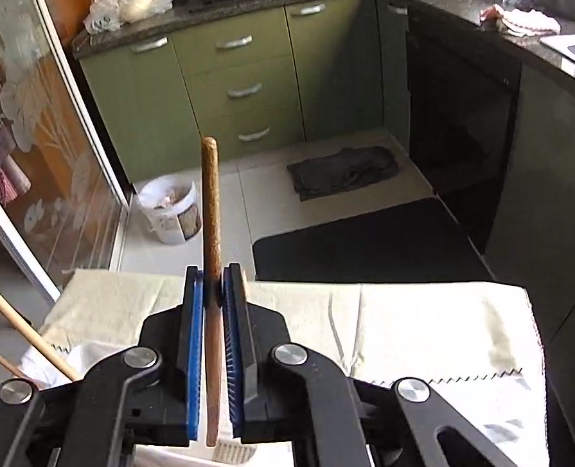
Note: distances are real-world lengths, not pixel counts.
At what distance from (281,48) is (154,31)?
0.515m

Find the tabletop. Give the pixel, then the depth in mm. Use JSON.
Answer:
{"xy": [435, 340], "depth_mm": 385}

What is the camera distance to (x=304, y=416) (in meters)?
0.068

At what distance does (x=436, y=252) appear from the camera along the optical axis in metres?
1.336

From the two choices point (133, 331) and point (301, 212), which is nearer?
point (133, 331)

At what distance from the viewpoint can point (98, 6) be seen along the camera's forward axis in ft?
4.591

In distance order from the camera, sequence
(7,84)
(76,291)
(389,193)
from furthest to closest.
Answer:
(389,193) > (7,84) > (76,291)

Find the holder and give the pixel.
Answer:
[229,458]

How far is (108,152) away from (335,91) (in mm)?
1058

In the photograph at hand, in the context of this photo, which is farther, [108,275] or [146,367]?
[108,275]

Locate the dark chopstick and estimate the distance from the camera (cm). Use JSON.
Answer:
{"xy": [211, 211], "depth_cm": 13.1}

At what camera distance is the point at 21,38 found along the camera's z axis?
0.934 m

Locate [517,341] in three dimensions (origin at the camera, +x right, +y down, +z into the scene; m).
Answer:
(0.250, 0.119, 0.361)

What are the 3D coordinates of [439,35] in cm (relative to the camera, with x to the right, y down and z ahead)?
(50.2, -58.3, 105.8)

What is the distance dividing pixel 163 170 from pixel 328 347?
1583 mm

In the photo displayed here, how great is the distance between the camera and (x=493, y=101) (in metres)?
0.918

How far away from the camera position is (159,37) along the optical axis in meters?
1.339

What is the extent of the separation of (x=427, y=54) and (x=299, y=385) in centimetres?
134.8

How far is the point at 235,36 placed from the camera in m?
1.409

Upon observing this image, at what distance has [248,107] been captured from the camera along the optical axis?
164.7 centimetres
